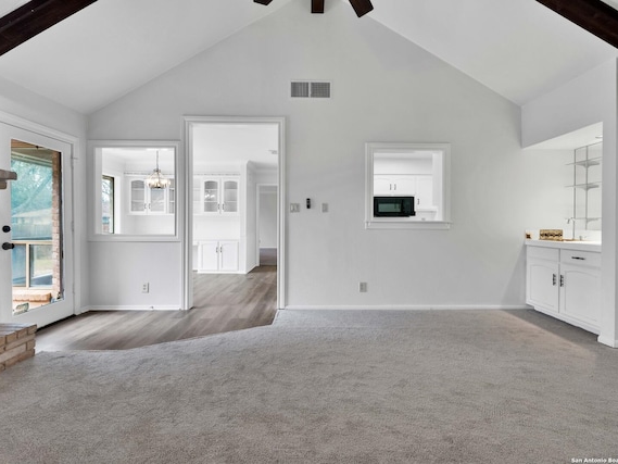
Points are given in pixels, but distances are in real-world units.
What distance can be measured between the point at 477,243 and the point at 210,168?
19.1 ft

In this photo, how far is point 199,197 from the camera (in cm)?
821

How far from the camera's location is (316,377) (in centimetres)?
251

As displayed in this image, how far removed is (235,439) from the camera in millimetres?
1790

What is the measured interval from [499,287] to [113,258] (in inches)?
183

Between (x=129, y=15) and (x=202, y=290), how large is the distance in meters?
3.80

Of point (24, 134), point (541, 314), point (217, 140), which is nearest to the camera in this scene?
point (24, 134)

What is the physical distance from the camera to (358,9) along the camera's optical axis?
2955 millimetres

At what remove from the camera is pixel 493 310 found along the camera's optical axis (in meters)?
4.39

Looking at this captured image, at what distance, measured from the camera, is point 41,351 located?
3040mm

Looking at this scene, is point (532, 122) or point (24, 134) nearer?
point (24, 134)

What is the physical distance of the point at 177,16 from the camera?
12.0 feet

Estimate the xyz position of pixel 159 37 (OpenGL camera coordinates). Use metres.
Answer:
(-1.52, 1.97, -3.80)

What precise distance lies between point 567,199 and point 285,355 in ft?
12.8

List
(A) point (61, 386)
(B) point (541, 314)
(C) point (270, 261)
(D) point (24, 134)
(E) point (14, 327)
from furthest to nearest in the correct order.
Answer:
(C) point (270, 261) > (B) point (541, 314) > (D) point (24, 134) > (E) point (14, 327) > (A) point (61, 386)

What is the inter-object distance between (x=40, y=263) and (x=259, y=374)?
2.71 m

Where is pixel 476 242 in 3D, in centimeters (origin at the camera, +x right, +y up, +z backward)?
(202, -13, -444)

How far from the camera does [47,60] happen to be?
10.9 ft

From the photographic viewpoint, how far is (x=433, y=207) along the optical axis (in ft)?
23.9

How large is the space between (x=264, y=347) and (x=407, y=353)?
118 centimetres

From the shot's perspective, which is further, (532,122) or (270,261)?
(270,261)

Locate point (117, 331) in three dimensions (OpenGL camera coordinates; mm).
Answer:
(-1851, -970, -3648)

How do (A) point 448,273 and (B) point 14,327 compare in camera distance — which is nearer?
(B) point 14,327
